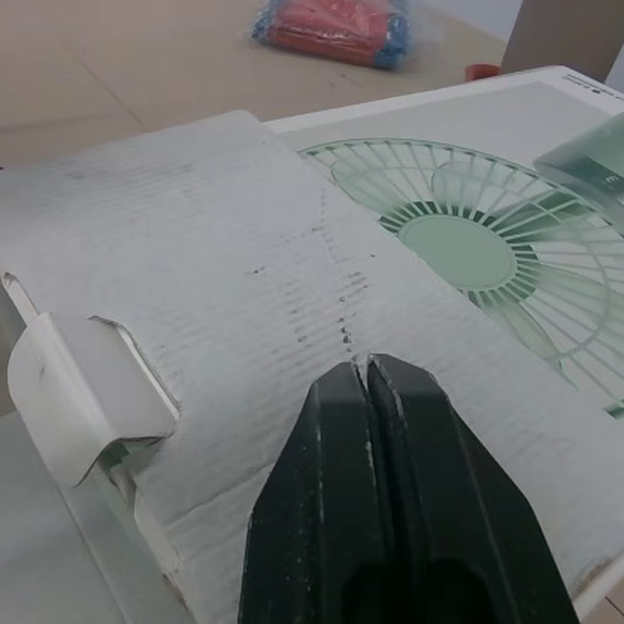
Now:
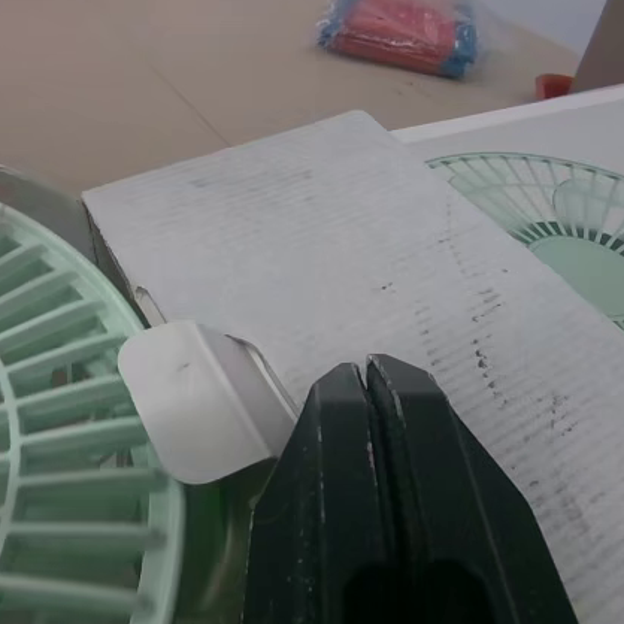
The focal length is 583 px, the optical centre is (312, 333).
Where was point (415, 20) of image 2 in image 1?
[347, 12]
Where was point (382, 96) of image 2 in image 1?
[315, 87]
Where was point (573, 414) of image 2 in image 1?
hidden
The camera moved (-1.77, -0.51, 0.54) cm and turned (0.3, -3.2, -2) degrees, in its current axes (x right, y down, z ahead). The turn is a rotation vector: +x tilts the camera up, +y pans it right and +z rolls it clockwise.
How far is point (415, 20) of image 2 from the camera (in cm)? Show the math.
Same point in image 1: (347, 12)
Lens distortion: too large to triangulate
Depth by eye ~ 41.3 cm
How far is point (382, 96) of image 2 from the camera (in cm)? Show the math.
Same point in image 1: (315, 87)
Lens distortion: small
Without the rotation = (315, 87) rotated by (-0.3, 3.2, 2) degrees = (356, 91)
Shift in x = 356 - 382 = -26 px
Pixels from centre = 356 - 312 = 44 px
Depth = (focal length * move right - pixels from centre * move ahead) / shift = (583 * (-1.77) - 44 * 0.54) / (-26) = (-1031.91 - 23.76) / (-26) = -1055.67 / (-26) = 40.6 cm
